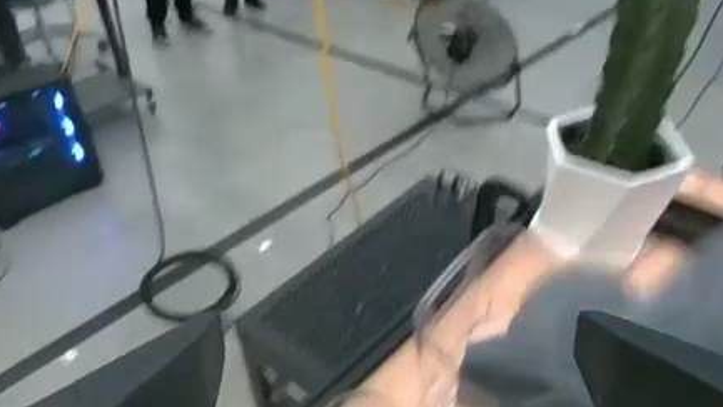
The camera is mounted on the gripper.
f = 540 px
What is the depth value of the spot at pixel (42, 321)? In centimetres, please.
165.8 centimetres
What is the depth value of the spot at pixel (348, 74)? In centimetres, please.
313.2 centimetres
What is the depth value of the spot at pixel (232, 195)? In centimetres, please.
219.5 centimetres
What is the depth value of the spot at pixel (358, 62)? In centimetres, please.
326.1 centimetres
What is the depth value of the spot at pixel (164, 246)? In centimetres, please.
195.1 centimetres
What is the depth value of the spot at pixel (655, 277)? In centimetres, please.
61.6 centimetres
